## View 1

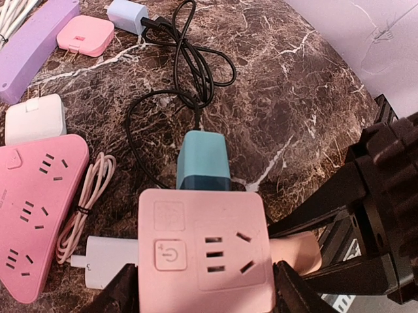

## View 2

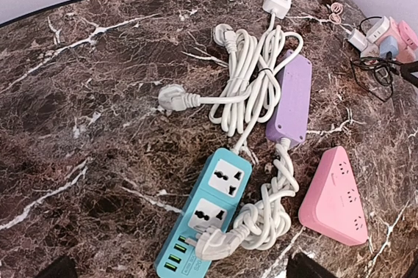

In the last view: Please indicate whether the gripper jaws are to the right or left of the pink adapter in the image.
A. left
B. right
A.
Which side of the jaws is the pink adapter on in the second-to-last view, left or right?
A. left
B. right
A.
